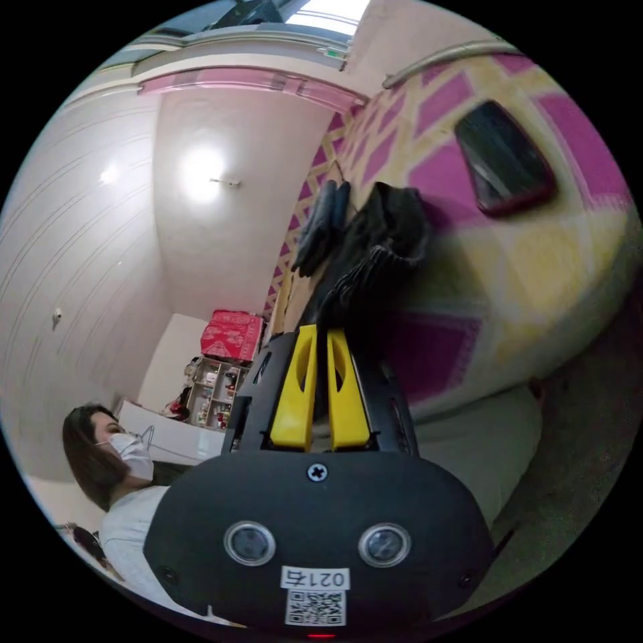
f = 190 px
(1) From the viewpoint of this shot, is the spot at (188, 187) under 0.7 metres away? True or false?
Solution: false
(2) How much is the distance from the spot at (173, 234) to the spot at (210, 264)?
Solution: 0.75 metres
(3) The spot at (180, 387) is how far from the camera?
Solution: 2.72 metres
(4) Estimate the camera's range to the spot at (210, 264).
Solution: 2.51 metres
(5) Depth to the spot at (226, 232), please.
Solution: 2.11 metres
(6) Tell me the distance from the viewpoint to the spot at (161, 264).
Solution: 2.32 metres
